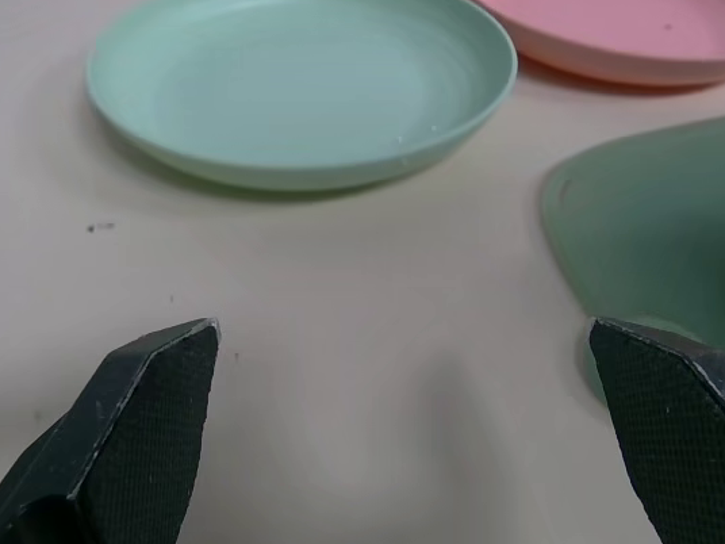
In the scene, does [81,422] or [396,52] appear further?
[396,52]

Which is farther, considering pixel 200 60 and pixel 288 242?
pixel 200 60

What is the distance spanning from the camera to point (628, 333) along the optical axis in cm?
9.0

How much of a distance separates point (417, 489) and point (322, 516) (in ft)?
0.08

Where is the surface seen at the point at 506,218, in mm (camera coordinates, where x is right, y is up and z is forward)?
(55, 20, 206)

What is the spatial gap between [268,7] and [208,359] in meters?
0.27

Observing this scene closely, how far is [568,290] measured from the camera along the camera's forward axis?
18.0 centimetres

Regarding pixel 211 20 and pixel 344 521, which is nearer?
pixel 344 521

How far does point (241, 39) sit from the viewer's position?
11.59 inches

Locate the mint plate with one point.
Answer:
(300,72)

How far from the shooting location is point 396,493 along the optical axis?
0.13m

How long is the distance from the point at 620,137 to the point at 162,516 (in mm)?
245

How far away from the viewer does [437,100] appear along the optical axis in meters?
0.26

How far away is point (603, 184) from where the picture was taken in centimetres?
21.8

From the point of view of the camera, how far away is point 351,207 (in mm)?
209

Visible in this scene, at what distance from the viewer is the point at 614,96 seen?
0.882ft

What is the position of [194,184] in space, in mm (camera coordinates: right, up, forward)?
(-68, 35, 216)
